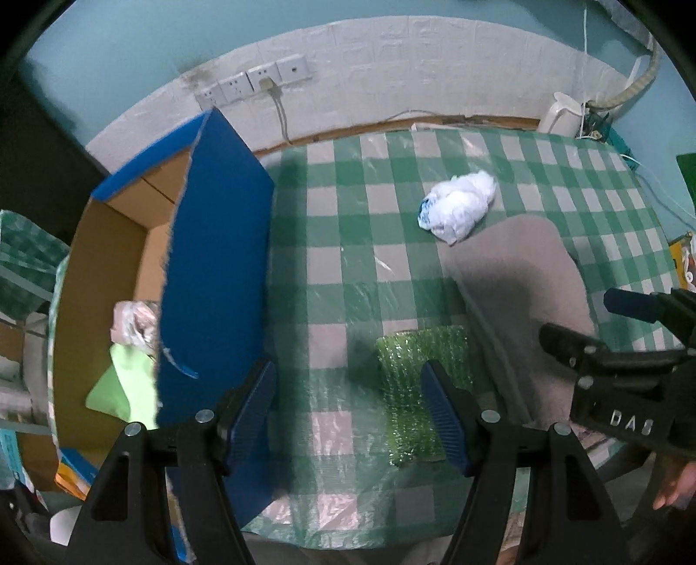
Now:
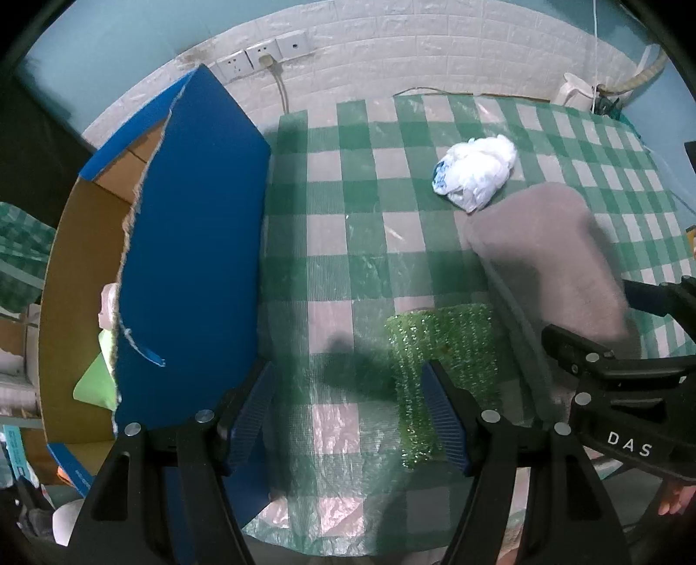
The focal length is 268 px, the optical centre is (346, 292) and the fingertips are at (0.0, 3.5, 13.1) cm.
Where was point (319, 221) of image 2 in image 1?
[318, 253]
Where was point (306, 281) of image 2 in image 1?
[306, 306]
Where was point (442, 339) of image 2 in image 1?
[423, 356]
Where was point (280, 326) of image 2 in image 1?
[284, 344]
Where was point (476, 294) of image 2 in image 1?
[454, 317]
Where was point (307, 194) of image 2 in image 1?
[307, 228]
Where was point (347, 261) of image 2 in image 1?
[342, 289]
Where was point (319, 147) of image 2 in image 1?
[318, 183]
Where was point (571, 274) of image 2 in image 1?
[539, 296]
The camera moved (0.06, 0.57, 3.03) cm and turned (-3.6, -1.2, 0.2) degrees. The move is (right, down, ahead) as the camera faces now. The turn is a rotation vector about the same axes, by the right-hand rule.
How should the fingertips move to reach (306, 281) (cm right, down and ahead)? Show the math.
Match in image 1: (306, 306)
Lens distortion: small
Without the rotation = (306, 306) rotated by (3.6, 1.2, -0.2) degrees = (312, 289)
Parallax in y = 289 - 281 = 8 px, too small to triangulate
Depth by eye ≈ 18.6 cm
Right of the camera = (x - centre x) × depth / focal length = (306 - 346) × 18.6 / 268 = -2.8 cm
Down from the camera = (y - centre y) × depth / focal length = (281 - 292) × 18.6 / 268 = -0.8 cm
From the fingertips = (right, down, depth) - fingertips = (-2.8, -0.8, 18.6) - (0.0, 3.5, 13.1) = (-2.8, -4.3, 5.5) cm
If I closed now, would that point be between the fingertips? no
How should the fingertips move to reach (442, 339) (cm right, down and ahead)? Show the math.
Match in image 1: (423, 356)
Lens distortion: small
Without the rotation = (423, 356) rotated by (3.6, 1.2, -0.2) degrees = (428, 339)
Parallax in x = 428 - 442 = -14 px
Pixels from centre = 428 - 346 = 82 px
Depth = (focal length × move right - pixels from centre × move ahead) / parallax = (268 × 0.06 - 82 × 3.03) / (-14) = (16.08 - 248.46) / (-14) = -232.38 / (-14) = 16.6 cm
Right of the camera ≈ 6.3 cm
Down from the camera ≈ 3.1 cm
From the fingertips = (right, down, depth) - fingertips = (6.3, 3.1, 16.6) - (0.0, 3.5, 13.1) = (6.3, -0.4, 3.5) cm
If I closed now, would that point be between the fingertips? no
